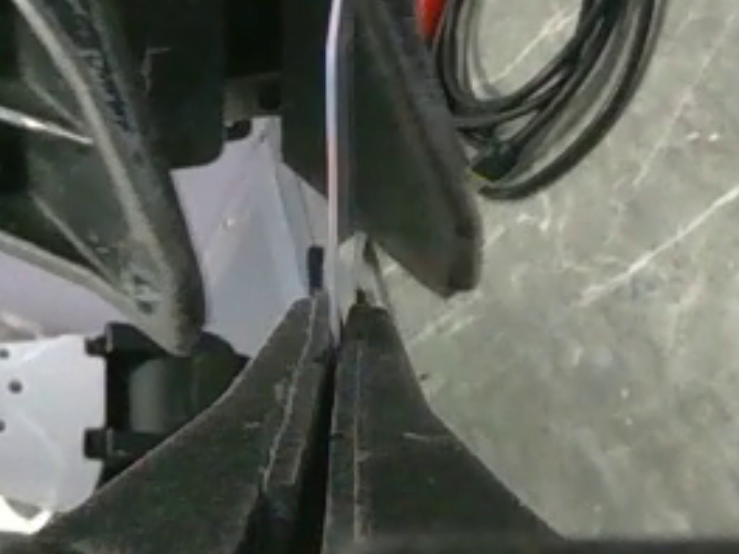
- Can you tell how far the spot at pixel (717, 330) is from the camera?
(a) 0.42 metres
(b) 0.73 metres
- a
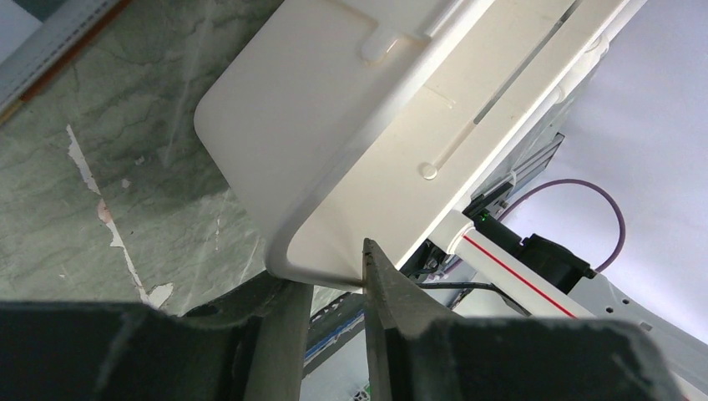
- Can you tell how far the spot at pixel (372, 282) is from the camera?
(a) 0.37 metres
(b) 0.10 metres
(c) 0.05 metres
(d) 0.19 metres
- b
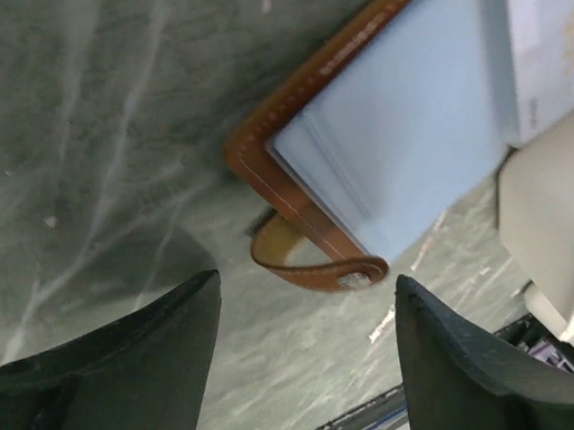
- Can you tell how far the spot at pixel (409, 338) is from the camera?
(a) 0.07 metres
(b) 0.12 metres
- b
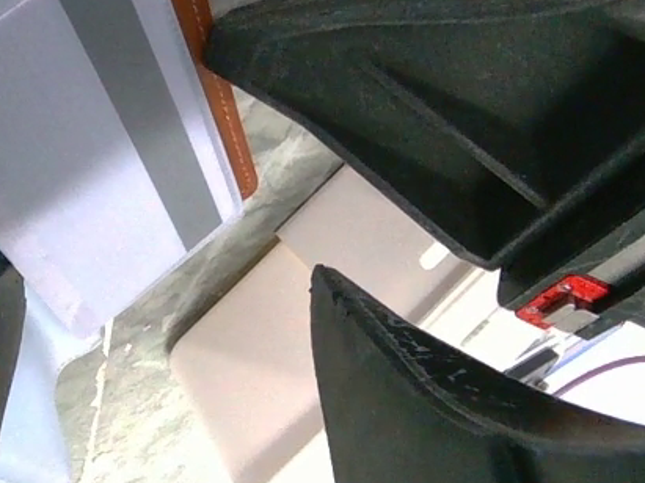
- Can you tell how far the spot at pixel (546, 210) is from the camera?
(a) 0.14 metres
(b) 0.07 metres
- a
